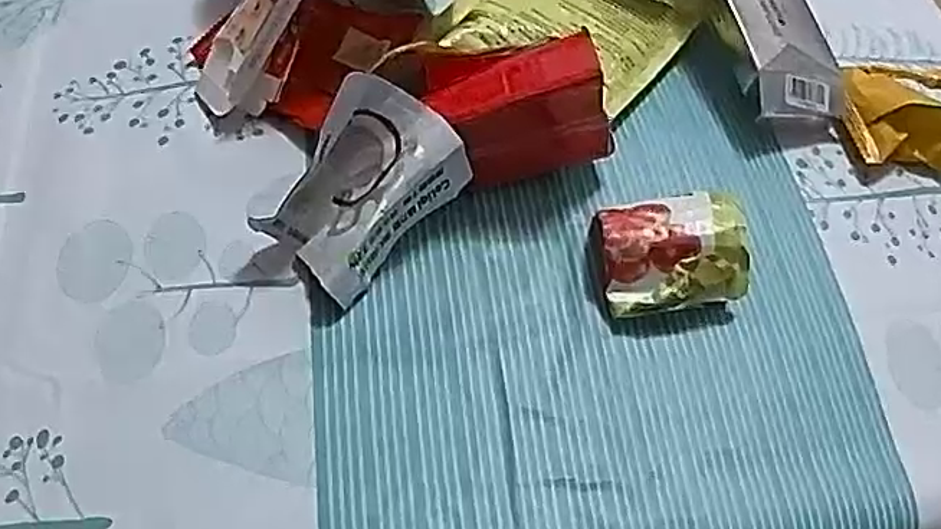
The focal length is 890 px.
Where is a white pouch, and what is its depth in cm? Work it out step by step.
Position in the image: (363, 201)
Opposite edges: (295, 250), (429, 110)
Apparent size = sqrt((429 - 295)^2 + (250 - 110)^2) = 194 px
Real size: about 7.7 cm
Depth = focal length * real size / apparent size = 890 * 7.7 / 194 = 35.3 cm
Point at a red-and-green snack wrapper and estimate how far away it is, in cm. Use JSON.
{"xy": [672, 255], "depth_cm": 32.8}
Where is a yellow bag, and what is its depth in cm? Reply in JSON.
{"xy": [910, 115], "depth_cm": 37.0}
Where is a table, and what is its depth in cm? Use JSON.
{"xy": [39, 396], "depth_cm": 32.3}
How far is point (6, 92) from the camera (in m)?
0.41
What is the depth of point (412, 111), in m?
0.34
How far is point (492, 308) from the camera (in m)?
0.34
